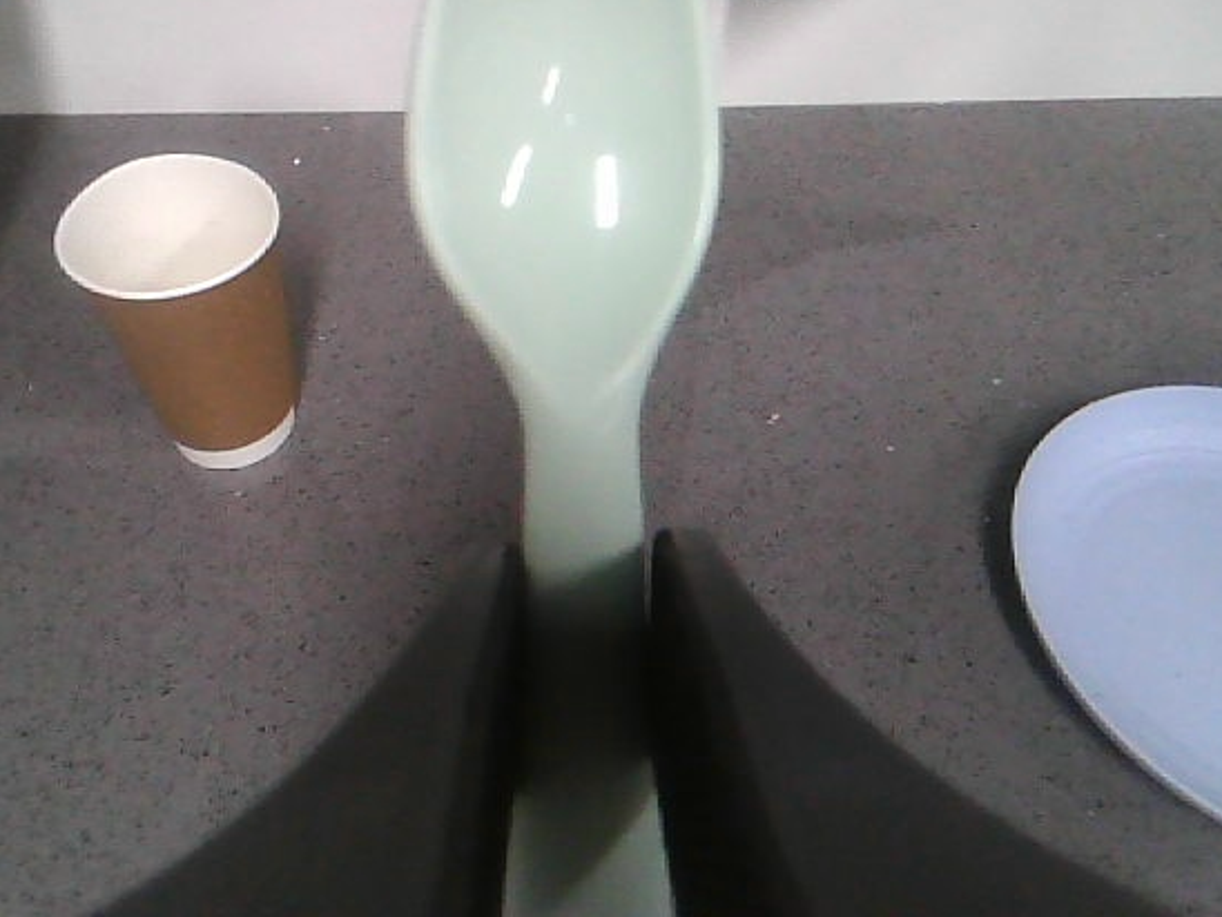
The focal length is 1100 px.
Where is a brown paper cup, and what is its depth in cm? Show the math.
Position in the image: (170, 237)
Edges: (126, 165), (291, 422)
Apparent span = sqrt((291 - 126)^2 + (422 - 165)^2) = 305 px
True span: about 13.9 cm
Depth = focal length * true span / apparent span = 1100 * 13.9 / 305 = 50.1 cm
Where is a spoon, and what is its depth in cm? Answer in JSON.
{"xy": [563, 130], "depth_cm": 14.3}
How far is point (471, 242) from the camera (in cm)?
13.7
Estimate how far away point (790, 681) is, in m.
0.088
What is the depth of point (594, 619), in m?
0.120
